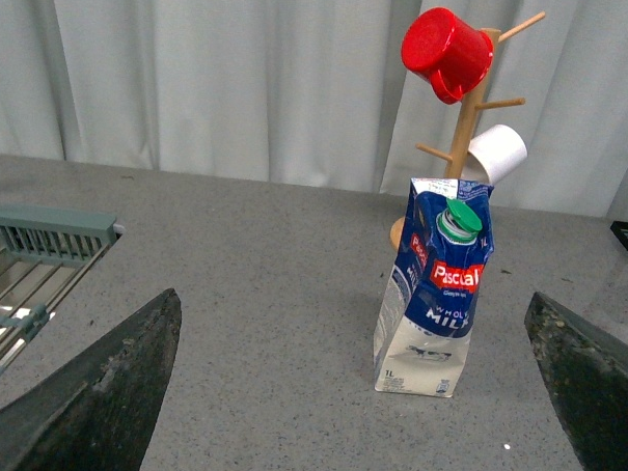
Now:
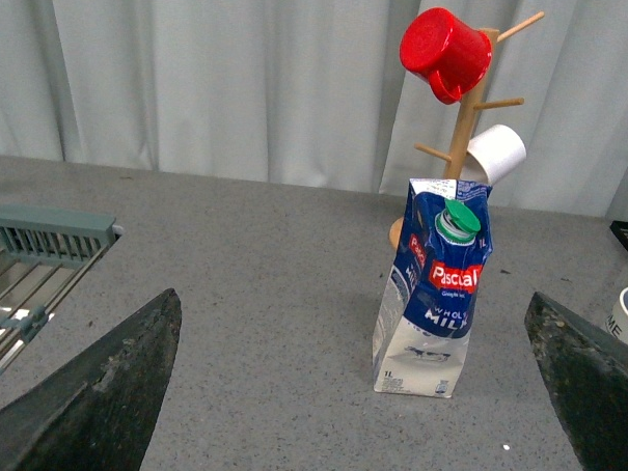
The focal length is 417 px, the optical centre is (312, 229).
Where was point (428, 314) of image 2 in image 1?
[429, 314]
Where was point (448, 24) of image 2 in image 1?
[450, 24]
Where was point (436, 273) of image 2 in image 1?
[438, 272]
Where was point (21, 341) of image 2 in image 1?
[22, 340]
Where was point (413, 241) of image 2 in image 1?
[415, 240]
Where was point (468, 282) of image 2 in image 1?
[470, 282]
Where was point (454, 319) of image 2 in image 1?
[455, 318]
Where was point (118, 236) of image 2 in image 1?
[119, 235]
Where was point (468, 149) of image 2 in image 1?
[469, 149]
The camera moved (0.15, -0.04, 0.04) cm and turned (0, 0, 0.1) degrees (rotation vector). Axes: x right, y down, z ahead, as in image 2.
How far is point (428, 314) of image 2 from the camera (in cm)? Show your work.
Match in image 1: (429, 314)
Lens distortion: small
With the camera's turn undone = (429, 314) rotated by (0, 0, -0.1) degrees = (429, 314)
Disparity in x = 429 − 428 = 1 px, too small to triangulate
Depth ≈ 31.5 cm
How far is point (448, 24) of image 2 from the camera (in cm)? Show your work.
Match in image 1: (450, 24)
Lens distortion: small
With the camera's turn undone = (450, 24) rotated by (0, 0, -0.1) degrees = (450, 24)
Disparity in x = 450 − 448 = 2 px, too small to triangulate
Depth ≈ 39.5 cm
